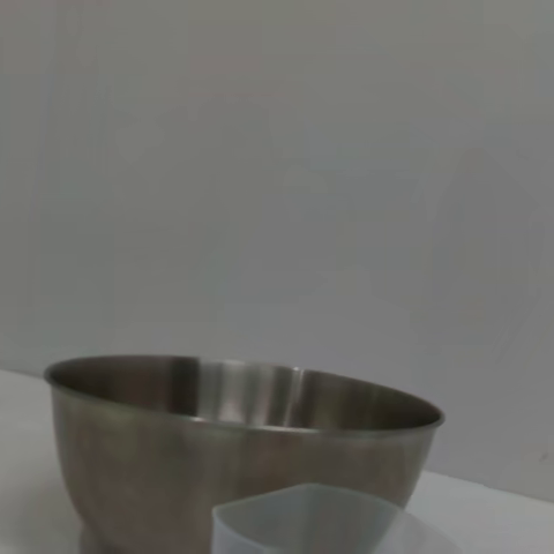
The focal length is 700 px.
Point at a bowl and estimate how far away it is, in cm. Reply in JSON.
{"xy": [167, 438], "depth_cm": 31.5}
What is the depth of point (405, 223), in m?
0.626
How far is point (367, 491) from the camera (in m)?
0.343
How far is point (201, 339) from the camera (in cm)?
71.5
